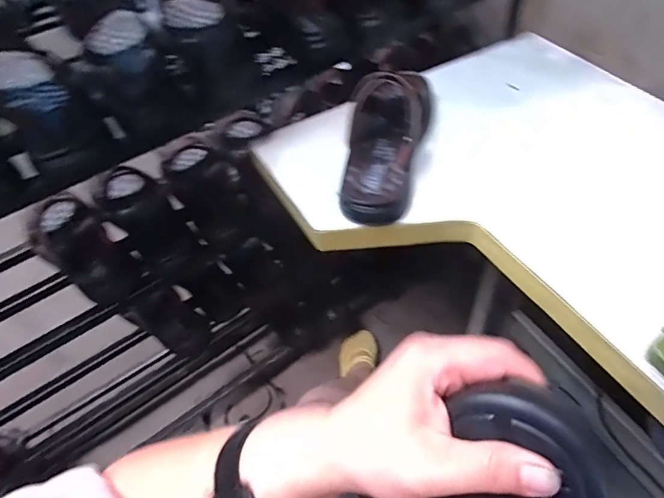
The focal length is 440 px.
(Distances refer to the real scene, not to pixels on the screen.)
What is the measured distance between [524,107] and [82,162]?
59.2 centimetres

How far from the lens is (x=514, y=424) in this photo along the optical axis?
191mm

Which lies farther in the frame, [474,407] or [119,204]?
[119,204]

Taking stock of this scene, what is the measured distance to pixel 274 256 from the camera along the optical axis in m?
0.968

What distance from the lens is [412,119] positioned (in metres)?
0.508

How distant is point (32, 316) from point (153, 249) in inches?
8.10

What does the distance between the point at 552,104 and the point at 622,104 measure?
0.320ft

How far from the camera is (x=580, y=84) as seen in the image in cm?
63.4

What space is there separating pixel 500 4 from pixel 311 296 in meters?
0.791

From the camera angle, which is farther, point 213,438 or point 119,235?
point 119,235

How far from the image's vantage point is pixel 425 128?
598 mm

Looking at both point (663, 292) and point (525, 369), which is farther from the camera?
point (663, 292)

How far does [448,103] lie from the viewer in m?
0.634

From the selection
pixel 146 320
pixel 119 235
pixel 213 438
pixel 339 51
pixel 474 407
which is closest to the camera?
pixel 474 407

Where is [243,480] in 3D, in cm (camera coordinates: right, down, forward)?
(-5.1, 13.4, 26.0)

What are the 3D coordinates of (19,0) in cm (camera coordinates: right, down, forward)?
(-117.5, -94.1, 178.3)

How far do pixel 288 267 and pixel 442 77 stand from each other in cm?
51.1

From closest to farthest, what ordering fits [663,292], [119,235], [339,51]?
[663,292], [339,51], [119,235]

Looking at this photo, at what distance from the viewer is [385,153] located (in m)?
0.540

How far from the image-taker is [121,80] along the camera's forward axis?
0.563 meters

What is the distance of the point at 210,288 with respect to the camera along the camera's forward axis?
37.07 inches

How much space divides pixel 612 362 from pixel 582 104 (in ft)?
1.335

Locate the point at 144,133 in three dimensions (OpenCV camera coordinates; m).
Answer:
(-0.217, -0.135, 0.537)
